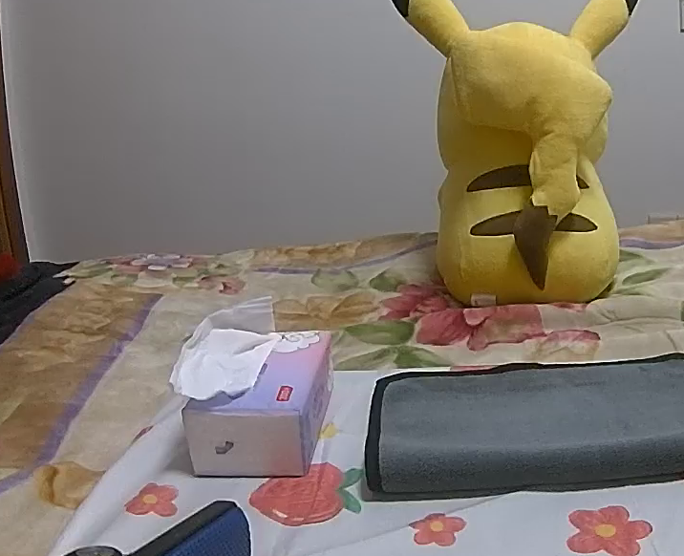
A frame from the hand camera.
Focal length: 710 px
Operator: Depth reading at point (x=152, y=261)? Report lengths in metres. No need to be exact.
Robot: 1.14m
Operator: Range to point (x=539, y=234)? Report lengths in metres. No need to be exact.
Robot: 0.80m
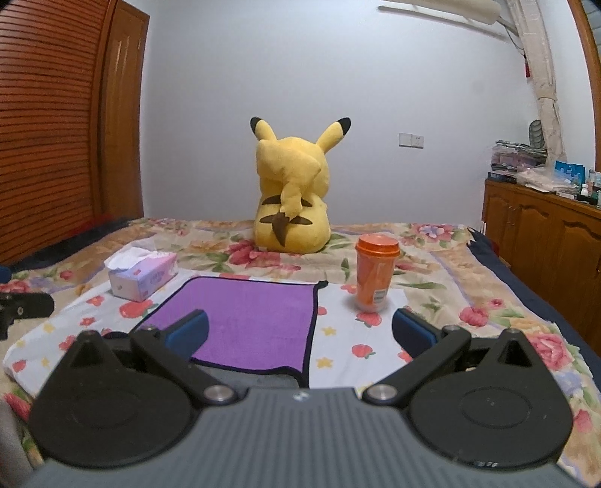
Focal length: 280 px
Operator: Depth reading at point (x=517, y=93)? Report lengths in metres. No need to be exact.
Robot: 1.36m
Operator: Range to point (x=95, y=252)? Report lengths in metres. No need to be exact.
Robot: 0.70m
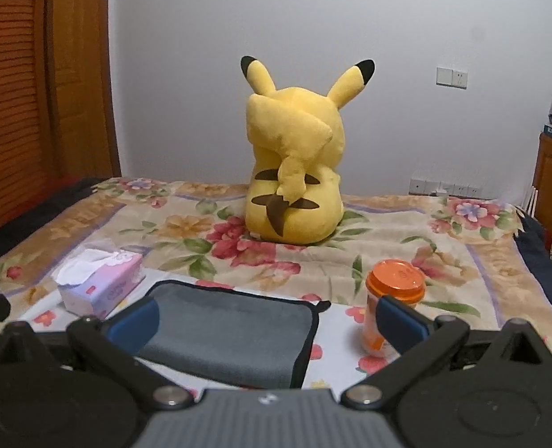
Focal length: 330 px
Operator: Depth reading at point (x=522, y=61)? Report lengths in metres. No need to be exact.
Robot: 1.20m
Operator: Range to point (x=39, y=119)? Report lengths in metres. No need to be exact.
Robot: 0.82m
